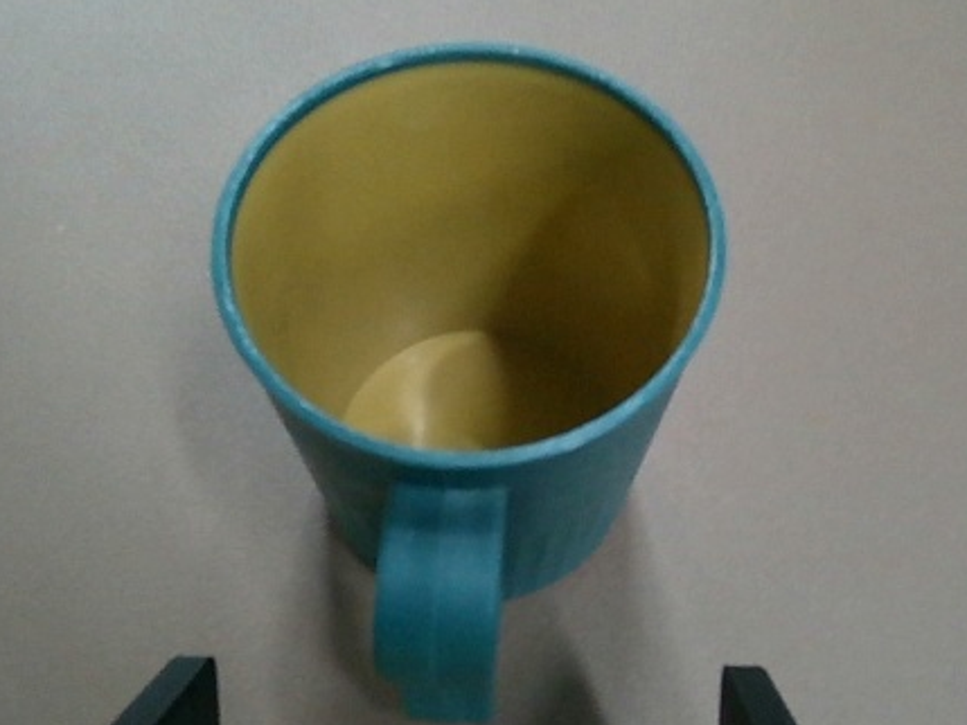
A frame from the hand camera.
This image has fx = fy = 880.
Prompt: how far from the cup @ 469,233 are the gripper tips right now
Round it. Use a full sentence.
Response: Distance from the claw tips to the cup @ 469,233 is estimated at 11 cm.

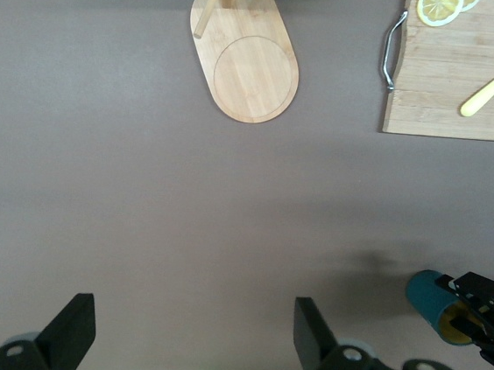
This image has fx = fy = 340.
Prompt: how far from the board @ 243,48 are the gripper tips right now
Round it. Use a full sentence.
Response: Distance from the claw tips to the board @ 243,48 is estimated at 44 cm.

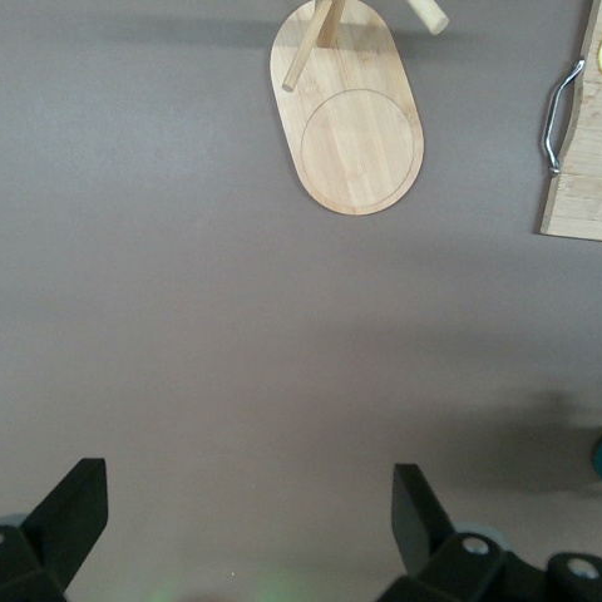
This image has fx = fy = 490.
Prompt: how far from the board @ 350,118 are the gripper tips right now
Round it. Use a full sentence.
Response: Distance from the claw tips to the board @ 350,118 is estimated at 43 cm.

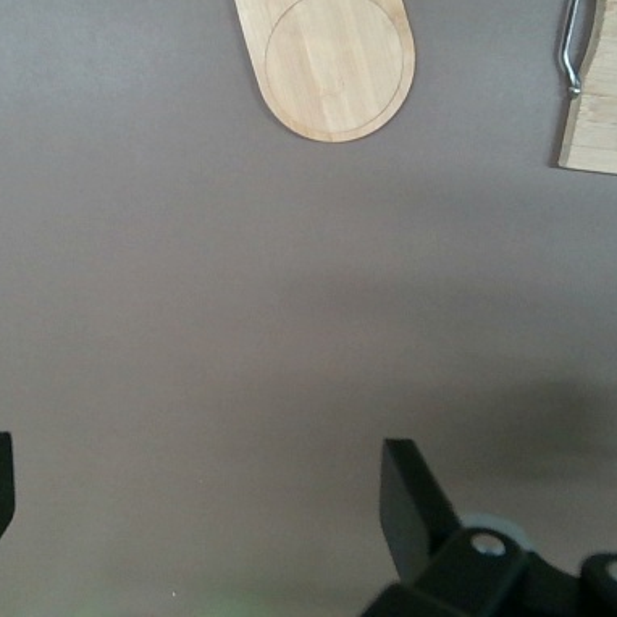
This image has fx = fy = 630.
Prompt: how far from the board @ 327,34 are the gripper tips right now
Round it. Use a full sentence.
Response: Distance from the claw tips to the board @ 327,34 is estimated at 45 cm.

